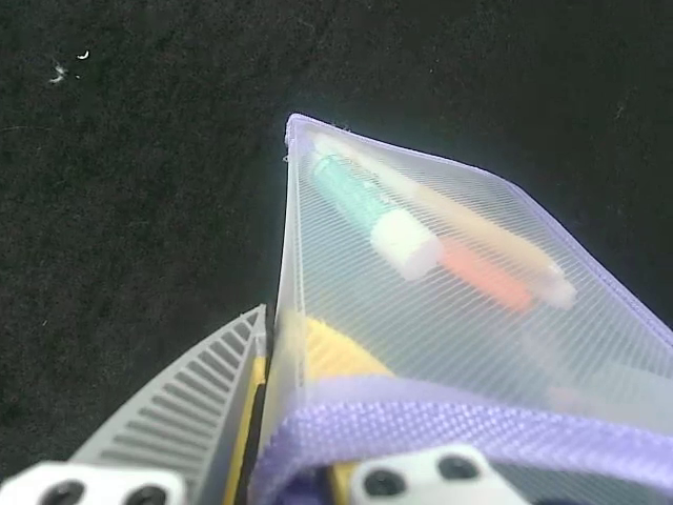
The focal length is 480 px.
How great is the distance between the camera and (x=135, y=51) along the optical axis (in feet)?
0.81

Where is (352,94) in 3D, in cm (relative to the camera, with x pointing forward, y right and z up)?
(26.6, 1.6, 8.5)

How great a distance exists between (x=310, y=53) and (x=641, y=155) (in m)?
0.21

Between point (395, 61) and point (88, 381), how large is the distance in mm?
239

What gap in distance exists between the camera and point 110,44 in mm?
245

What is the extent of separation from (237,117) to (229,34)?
0.142ft

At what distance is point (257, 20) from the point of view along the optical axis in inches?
10.08

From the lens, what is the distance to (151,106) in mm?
249

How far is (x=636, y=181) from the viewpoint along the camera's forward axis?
29.8 centimetres

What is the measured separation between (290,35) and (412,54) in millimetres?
69

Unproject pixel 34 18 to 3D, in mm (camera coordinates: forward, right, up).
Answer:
(238, -145, 113)

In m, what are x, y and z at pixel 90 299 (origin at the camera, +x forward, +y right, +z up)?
(0.248, -0.121, -0.027)

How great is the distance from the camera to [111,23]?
9.61 inches

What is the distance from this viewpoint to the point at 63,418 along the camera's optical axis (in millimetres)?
248

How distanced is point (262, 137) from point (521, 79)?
0.15 m

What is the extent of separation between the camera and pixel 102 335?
0.820ft

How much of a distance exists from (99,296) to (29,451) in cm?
8.7

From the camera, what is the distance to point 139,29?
0.25 meters
